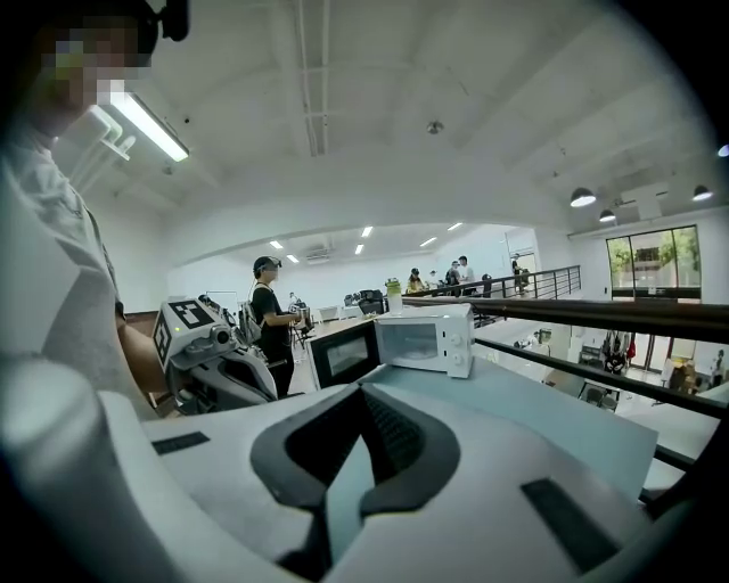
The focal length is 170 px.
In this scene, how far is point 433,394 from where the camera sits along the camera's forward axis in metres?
0.52

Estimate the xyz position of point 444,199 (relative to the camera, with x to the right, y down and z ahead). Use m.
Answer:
(1.324, -1.646, 2.523)

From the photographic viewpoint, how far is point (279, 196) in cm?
216.3

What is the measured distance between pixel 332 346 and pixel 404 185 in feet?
8.90

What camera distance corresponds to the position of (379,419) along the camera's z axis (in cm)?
8.6

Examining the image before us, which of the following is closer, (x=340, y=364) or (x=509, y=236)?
(x=340, y=364)

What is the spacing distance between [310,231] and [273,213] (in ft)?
2.03

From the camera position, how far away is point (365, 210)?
2.37m

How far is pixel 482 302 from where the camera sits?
2.481 ft

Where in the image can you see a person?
(270, 314)

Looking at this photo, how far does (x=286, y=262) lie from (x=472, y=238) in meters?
5.84

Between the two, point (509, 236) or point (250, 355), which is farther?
point (509, 236)

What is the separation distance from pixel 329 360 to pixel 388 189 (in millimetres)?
2606

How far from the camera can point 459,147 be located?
2.37 metres

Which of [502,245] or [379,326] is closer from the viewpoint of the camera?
[379,326]

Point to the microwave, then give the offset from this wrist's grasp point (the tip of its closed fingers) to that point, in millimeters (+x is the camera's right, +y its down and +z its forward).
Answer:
[428,338], offset (277, 127, 598)

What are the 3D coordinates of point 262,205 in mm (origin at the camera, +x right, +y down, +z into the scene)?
(-1538, -1362, 2142)

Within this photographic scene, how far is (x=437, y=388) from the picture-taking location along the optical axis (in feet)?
1.79

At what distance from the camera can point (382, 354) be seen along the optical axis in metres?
0.85
